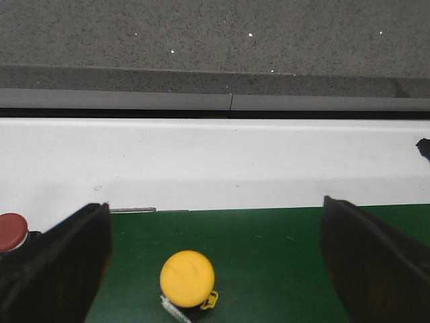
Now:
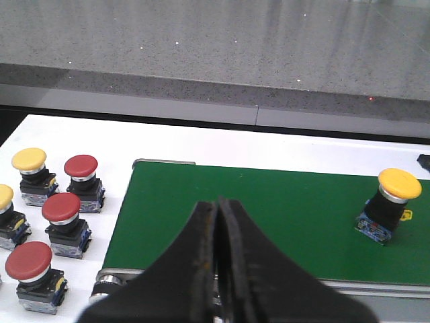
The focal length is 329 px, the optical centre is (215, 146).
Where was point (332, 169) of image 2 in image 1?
[321, 168]
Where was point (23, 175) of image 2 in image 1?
out of view
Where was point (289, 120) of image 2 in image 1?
[271, 105]
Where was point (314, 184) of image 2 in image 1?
[302, 226]
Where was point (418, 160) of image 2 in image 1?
[417, 145]
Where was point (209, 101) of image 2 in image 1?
[170, 91]
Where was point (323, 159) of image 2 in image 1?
[311, 155]
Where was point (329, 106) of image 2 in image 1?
[320, 90]
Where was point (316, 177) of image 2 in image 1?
[304, 215]
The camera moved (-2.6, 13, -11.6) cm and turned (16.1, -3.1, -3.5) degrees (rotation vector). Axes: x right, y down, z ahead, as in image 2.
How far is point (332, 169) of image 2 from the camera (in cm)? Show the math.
In image 1: (321, 168)
Lens distortion: small
Without the rotation = (321, 168) rotated by (-16.1, 3.1, 3.5) degrees = (344, 275)
Shift in y = 275 - 169 = 106 px
Pixels from centre = 275 - 146 = 129 px
Depth = (focal length · move down - pixels from centre · move ahead) / shift = (329 · 13 - 129 · (-11.6)) / 106 = (4277 - (-1496.4)) / 106 = 5773.4 / 106 = 54.5 cm
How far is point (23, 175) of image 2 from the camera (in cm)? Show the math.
In image 1: out of view, so can't triangulate
Estimated depth ≈ 40.3 cm
